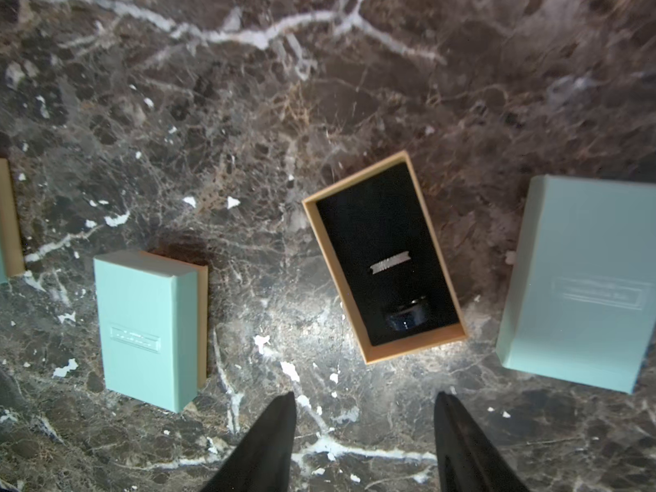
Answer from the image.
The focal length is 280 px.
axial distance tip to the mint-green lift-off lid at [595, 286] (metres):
0.03
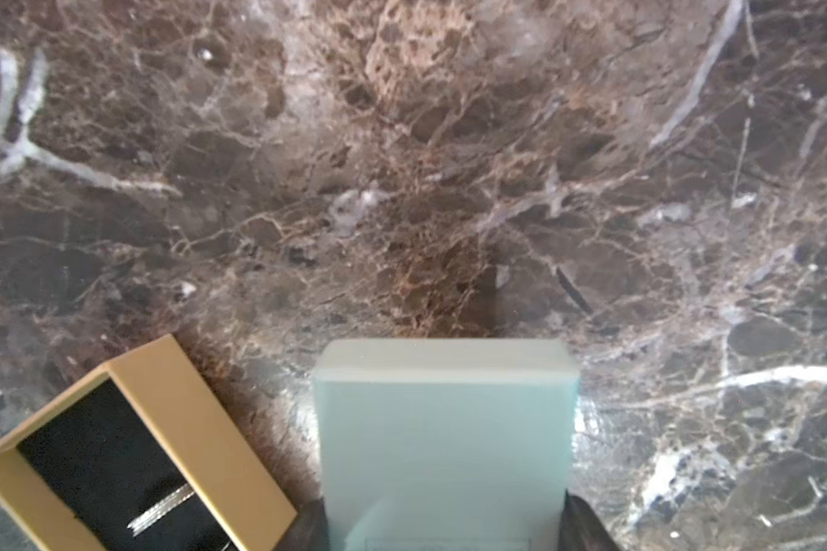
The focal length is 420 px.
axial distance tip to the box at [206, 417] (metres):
0.03
